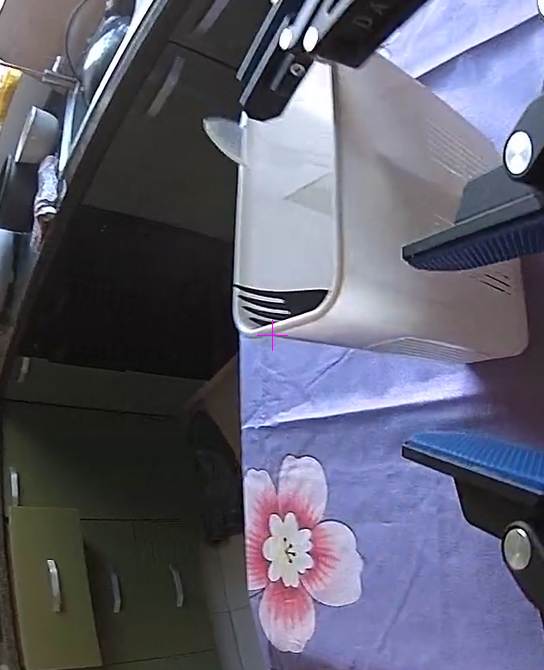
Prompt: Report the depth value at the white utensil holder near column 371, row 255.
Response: The camera sees the white utensil holder near column 371, row 255 at a depth of 19.0 cm.

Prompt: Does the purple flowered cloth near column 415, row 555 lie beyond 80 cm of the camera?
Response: no

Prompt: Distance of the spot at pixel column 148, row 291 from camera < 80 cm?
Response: no

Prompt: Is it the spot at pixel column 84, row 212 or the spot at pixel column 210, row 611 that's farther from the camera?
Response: Of the spot at pixel column 84, row 212 and the spot at pixel column 210, row 611, the one sitting further away is the spot at pixel column 210, row 611.

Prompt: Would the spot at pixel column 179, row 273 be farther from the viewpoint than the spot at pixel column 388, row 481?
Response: yes

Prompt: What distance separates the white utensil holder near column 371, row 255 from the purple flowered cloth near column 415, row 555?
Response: The Euclidean distance from the white utensil holder near column 371, row 255 to the purple flowered cloth near column 415, row 555 measures 21.6 cm.

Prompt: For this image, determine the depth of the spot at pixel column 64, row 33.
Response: The depth of the spot at pixel column 64, row 33 is 111.9 cm.

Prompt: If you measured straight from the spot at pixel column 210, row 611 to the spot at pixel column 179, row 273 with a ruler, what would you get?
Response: The 3D distance between the spot at pixel column 210, row 611 and the spot at pixel column 179, row 273 comes to 116.1 cm.

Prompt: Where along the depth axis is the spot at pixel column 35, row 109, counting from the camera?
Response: Along the camera's viewing axis, the spot at pixel column 35, row 109 is 114.5 cm out.

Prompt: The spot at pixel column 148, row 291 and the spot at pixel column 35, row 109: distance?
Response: The 3D distance between the spot at pixel column 148, row 291 and the spot at pixel column 35, row 109 comes to 56.2 cm.

